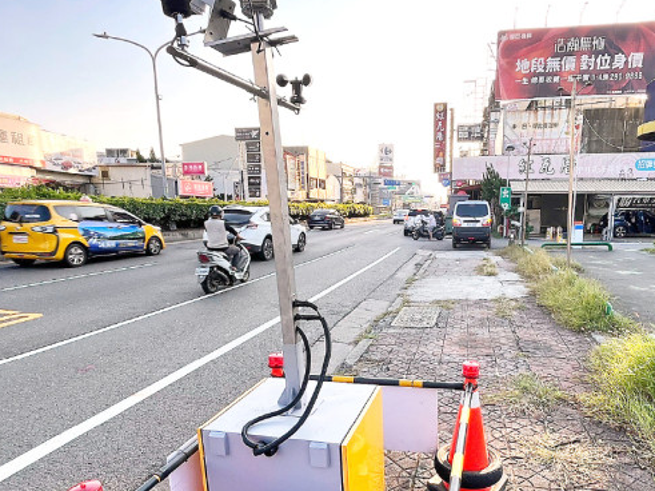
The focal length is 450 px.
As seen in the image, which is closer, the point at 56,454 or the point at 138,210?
the point at 56,454

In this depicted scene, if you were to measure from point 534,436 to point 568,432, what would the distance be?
29cm

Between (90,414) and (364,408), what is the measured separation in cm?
277

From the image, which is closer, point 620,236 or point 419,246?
point 419,246

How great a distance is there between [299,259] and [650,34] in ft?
126

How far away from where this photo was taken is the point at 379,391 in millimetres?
2373

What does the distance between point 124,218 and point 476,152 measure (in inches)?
1865

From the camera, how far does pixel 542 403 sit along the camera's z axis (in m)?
3.43

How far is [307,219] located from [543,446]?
1283 inches

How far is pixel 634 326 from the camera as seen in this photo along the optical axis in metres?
4.85

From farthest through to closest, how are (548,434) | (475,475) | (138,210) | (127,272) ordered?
1. (138,210)
2. (127,272)
3. (548,434)
4. (475,475)

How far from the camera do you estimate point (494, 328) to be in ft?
19.2

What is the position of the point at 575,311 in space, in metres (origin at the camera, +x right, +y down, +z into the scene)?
(3.51, 0.93, 5.76)

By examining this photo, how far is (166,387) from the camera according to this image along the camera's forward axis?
4353 millimetres

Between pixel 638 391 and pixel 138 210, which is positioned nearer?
pixel 638 391

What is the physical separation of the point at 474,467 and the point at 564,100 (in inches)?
1568

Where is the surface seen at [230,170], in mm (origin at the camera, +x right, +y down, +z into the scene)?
(-13749, -10727, 71881)

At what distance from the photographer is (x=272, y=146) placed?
7.18ft

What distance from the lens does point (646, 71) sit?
34350 mm

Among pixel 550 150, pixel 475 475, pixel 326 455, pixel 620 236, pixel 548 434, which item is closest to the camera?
pixel 326 455

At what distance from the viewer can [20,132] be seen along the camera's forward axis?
3.59 m

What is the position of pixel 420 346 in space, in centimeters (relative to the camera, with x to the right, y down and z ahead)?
(116, 124, 522)

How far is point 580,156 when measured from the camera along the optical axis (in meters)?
23.5
